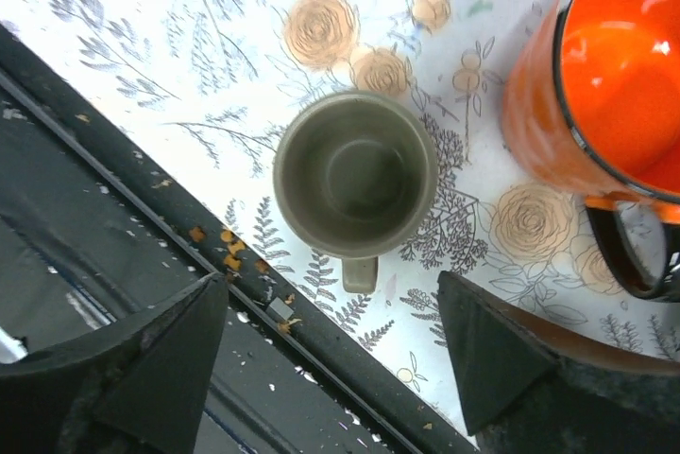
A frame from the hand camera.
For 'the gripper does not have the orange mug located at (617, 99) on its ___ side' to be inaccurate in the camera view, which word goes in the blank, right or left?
right

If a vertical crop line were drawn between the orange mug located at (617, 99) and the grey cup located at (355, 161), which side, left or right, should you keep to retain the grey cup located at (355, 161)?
left

